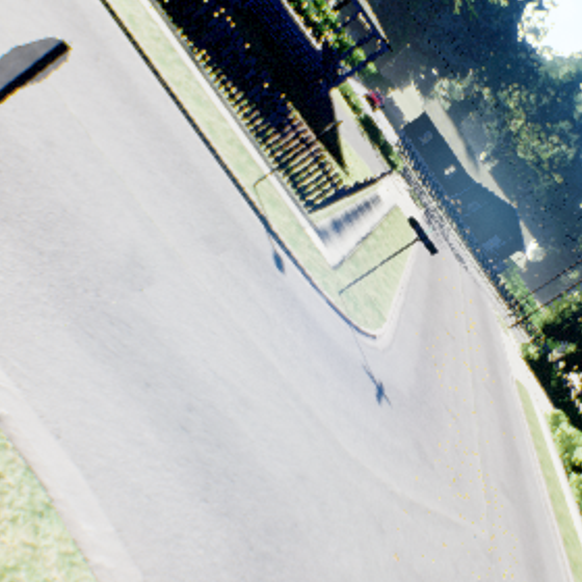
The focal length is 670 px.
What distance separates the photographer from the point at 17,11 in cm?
1022

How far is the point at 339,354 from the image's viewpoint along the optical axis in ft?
42.5

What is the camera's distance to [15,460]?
5.36 meters

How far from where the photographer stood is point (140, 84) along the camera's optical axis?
1276 cm

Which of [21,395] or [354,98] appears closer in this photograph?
[21,395]

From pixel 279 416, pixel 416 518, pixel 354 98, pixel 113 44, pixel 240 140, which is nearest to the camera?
pixel 279 416

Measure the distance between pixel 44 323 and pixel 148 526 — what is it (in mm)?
2082

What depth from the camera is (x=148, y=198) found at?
33.1ft

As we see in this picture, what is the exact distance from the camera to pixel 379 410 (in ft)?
42.4

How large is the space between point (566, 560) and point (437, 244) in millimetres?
25947

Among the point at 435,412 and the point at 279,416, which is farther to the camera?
the point at 435,412

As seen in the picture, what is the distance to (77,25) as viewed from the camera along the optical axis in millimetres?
11874

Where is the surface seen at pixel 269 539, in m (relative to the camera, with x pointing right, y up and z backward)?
(-0.17, -2.64, -7.45)

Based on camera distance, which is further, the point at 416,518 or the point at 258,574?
the point at 416,518

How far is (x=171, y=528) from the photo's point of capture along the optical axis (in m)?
6.35

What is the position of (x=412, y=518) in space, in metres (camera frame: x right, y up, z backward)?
(2.08, -3.76, -11.08)

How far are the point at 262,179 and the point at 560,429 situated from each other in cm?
2562

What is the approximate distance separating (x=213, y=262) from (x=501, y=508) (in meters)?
10.5

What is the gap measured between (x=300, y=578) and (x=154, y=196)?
225 inches

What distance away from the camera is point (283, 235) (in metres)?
14.2

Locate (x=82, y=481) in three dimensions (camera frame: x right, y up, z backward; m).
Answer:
(-1.60, -1.50, -5.86)

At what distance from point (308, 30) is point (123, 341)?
3876cm

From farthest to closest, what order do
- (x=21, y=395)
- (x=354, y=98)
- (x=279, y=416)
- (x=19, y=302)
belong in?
(x=354, y=98) > (x=279, y=416) > (x=19, y=302) > (x=21, y=395)
